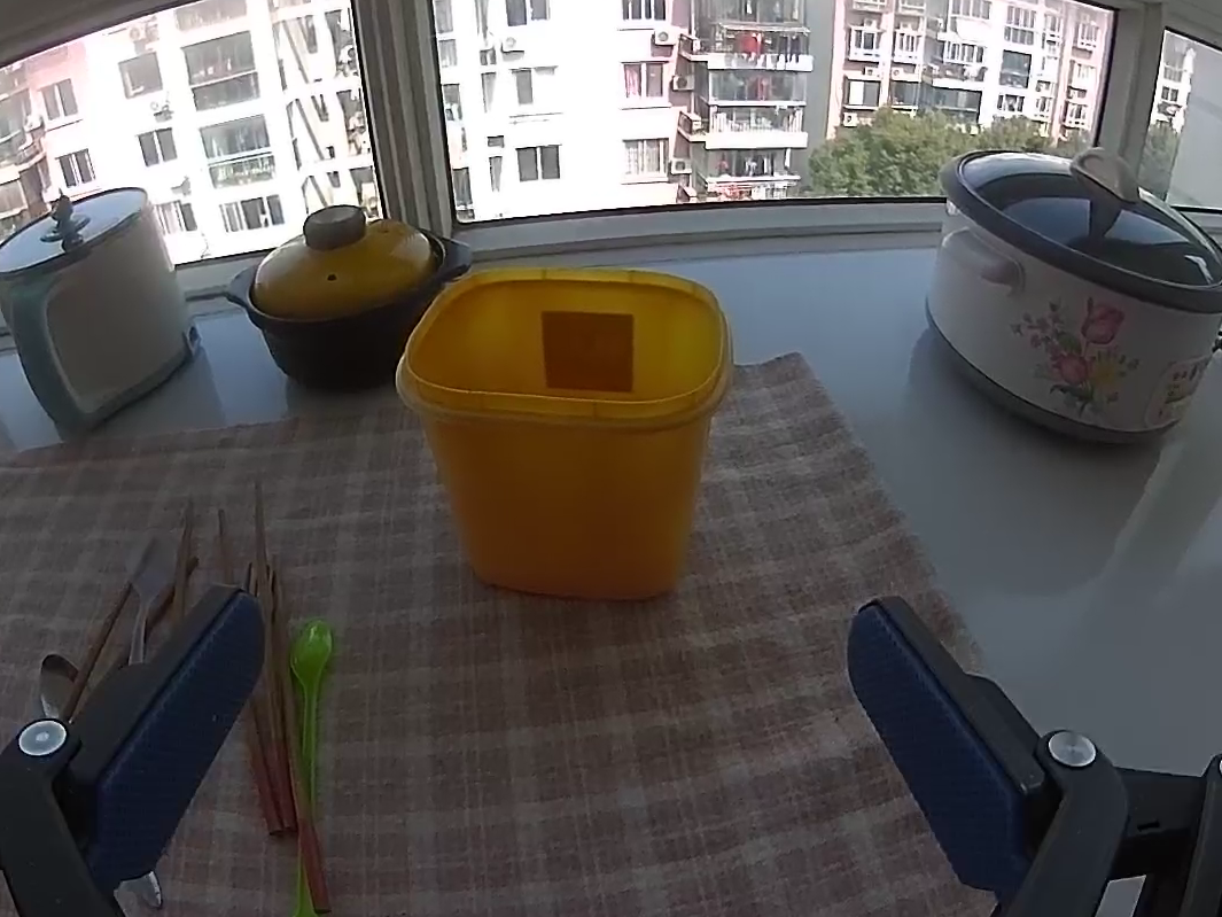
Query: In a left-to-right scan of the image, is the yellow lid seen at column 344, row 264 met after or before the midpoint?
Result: before
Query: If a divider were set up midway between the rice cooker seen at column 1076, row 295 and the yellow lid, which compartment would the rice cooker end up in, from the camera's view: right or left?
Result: right
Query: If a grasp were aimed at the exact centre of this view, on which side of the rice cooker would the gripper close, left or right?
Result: left
